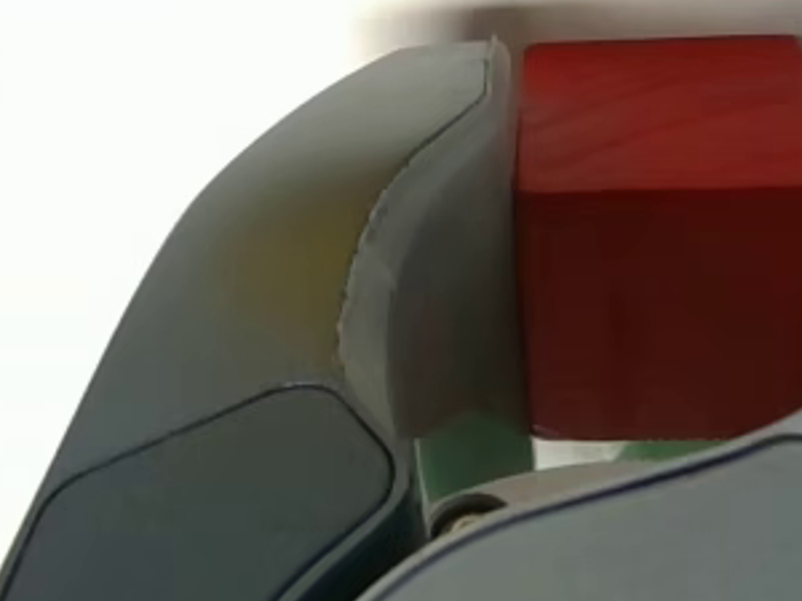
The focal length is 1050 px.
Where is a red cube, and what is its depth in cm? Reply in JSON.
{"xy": [680, 161], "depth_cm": 11.9}
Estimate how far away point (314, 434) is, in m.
0.072
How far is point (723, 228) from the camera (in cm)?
11.5
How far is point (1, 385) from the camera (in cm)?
19.7
